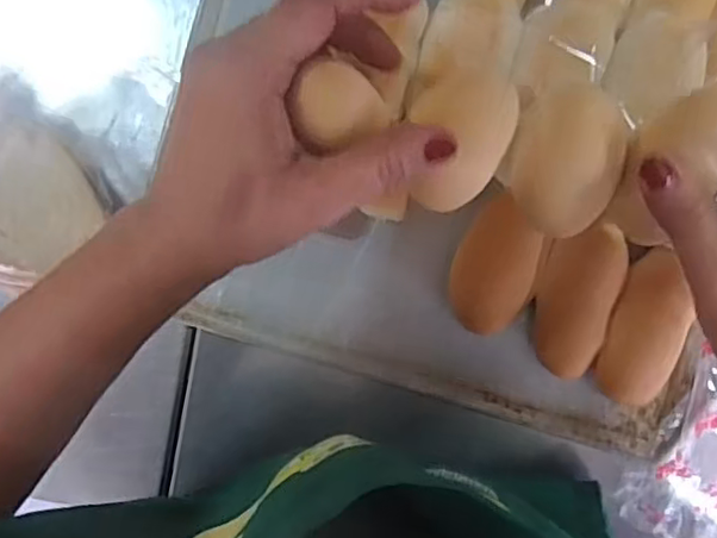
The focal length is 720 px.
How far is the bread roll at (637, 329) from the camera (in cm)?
40.0
